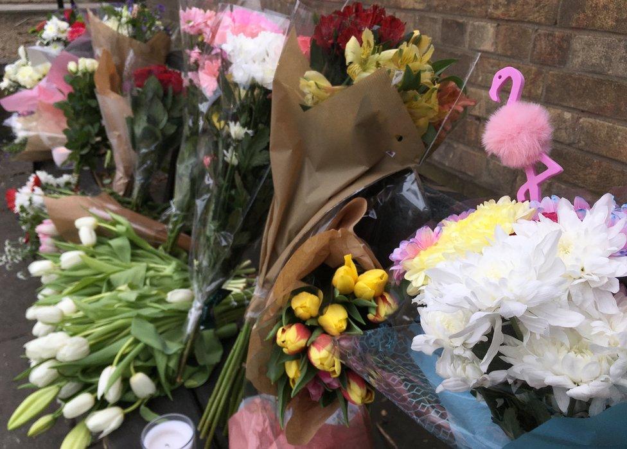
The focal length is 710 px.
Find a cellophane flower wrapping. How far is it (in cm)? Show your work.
Pixel: (232, 145)
Endpoints: (189, 333), (250, 9)
Size in pixels = √((250 - 189)² + (333 - 9)²) = 330 px
Actual size ≈ 53.2 cm
Distance from the camera = focal length × actual size / size in pixels = 710 × 53.2 / 330 = 114.5 cm
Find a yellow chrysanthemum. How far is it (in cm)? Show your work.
Pixel: (466, 237)
Endpoints: (405, 276), (527, 201)
Size in pixels = √((527 - 405)² + (276 - 201)²) = 143 px
Actual size ≈ 14.4 cm
Distance from the camera = focal length × actual size / size in pixels = 710 × 14.4 / 143 = 71.5 cm
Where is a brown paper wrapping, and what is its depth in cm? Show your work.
Pixel: (327, 151)
Endpoints: (260, 278), (379, 70)
Size in pixels = √((379 - 260)² + (278 - 70)²) = 240 px
Actual size ≈ 31.1 cm
Distance from the camera = focal length × actual size / size in pixels = 710 × 31.1 / 240 = 92.0 cm
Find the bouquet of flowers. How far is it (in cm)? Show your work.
Pixel: (154, 122)
Endpoints: (139, 206), (163, 65)
Size in pixels = √((163 - 139)² + (206 - 65)²) = 143 px
Actual size ≈ 31.5 cm
Distance from the camera = focal length × actual size / size in pixels = 710 × 31.5 / 143 = 156.4 cm
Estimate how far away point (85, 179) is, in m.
1.947
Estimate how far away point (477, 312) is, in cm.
61.3
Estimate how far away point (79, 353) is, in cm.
116.4
